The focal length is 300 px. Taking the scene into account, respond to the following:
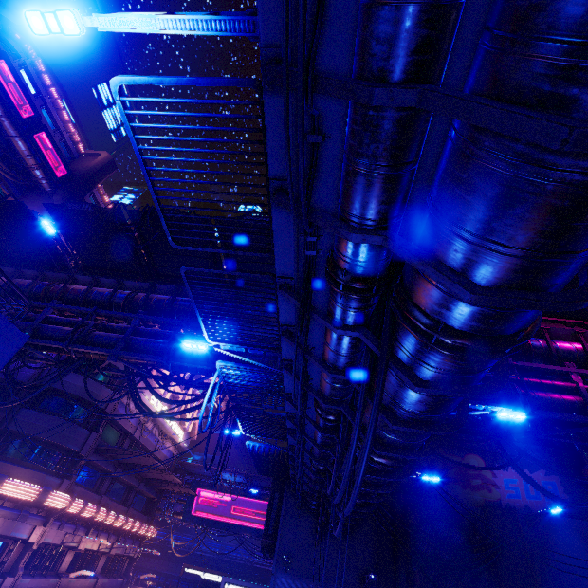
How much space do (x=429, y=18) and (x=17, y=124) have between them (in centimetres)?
5532

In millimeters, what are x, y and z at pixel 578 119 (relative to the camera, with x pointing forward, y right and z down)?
(2025, 1863, -1140)

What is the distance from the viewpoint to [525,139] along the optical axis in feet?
7.12

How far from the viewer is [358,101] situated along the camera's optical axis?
285 cm

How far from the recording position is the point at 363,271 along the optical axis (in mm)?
4370

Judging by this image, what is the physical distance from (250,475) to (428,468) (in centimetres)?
1968

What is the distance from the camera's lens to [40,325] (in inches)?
606

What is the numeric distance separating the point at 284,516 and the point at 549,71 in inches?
899

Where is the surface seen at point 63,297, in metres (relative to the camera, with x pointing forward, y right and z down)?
(16.73, -12.84, 0.19)

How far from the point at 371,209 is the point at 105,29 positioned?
414cm

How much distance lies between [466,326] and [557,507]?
20.8m

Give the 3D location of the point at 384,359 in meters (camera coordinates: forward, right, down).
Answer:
(4.72, 1.41, 1.03)

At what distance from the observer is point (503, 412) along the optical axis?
932 centimetres

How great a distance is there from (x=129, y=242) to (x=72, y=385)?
12875 millimetres

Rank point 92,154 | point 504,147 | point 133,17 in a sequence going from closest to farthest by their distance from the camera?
point 504,147
point 133,17
point 92,154

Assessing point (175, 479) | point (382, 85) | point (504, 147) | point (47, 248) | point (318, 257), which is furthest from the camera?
point (175, 479)

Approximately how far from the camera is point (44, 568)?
1907 cm

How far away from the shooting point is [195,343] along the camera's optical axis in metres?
9.34

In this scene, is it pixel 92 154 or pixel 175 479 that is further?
pixel 92 154

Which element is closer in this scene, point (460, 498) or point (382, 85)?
point (382, 85)

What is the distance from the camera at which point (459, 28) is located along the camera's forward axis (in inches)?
124

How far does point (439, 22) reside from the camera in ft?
8.12

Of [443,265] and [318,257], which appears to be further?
[318,257]
